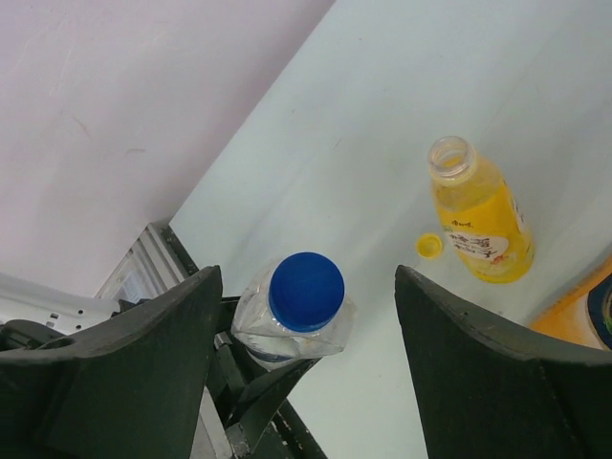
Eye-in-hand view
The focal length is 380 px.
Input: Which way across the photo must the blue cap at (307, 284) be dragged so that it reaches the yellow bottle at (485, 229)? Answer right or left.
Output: right
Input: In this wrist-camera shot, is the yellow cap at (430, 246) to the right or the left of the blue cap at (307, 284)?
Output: right
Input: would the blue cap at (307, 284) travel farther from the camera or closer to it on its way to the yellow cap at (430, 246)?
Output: farther
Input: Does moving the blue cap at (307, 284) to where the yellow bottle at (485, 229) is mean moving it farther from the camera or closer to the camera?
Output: farther
